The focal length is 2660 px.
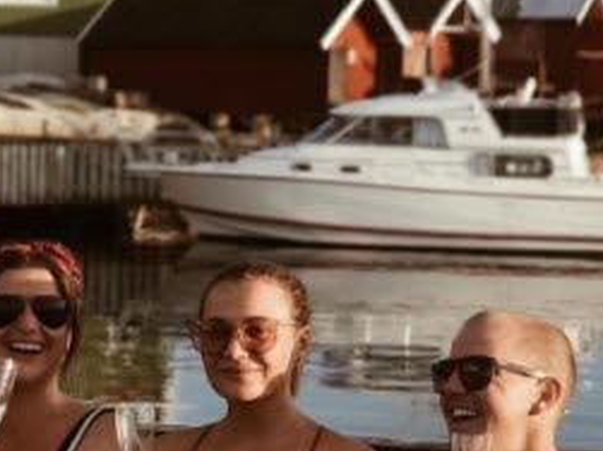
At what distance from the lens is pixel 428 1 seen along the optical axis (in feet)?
259

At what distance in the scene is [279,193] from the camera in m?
50.1

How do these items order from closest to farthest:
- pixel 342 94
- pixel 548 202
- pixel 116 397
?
pixel 116 397 → pixel 548 202 → pixel 342 94

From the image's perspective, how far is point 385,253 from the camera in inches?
1973

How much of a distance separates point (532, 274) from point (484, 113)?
9.95ft

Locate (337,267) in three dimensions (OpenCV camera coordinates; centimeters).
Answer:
(65, 76, 4825)

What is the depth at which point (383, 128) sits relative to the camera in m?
49.2

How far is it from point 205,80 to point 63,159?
19.8 metres

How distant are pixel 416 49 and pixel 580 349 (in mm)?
41486

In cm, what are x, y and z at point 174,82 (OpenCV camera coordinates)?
(-342, -384, 7147)

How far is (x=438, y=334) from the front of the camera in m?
38.0

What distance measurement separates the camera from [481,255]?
1966 inches

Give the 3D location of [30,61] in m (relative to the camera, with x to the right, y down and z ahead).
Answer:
(-7.97, -4.84, 78.00)

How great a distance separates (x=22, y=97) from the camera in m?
64.9

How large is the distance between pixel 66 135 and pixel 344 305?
1992 centimetres

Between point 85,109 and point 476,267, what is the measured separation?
696 inches

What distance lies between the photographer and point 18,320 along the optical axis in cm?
808

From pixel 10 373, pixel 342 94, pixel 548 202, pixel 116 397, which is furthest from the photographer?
pixel 342 94

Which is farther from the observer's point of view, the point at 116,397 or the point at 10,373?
the point at 116,397

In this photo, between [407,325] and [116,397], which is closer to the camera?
[116,397]

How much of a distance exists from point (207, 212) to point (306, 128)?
14682 millimetres

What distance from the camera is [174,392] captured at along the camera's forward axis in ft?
97.8

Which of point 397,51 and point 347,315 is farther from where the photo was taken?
point 397,51
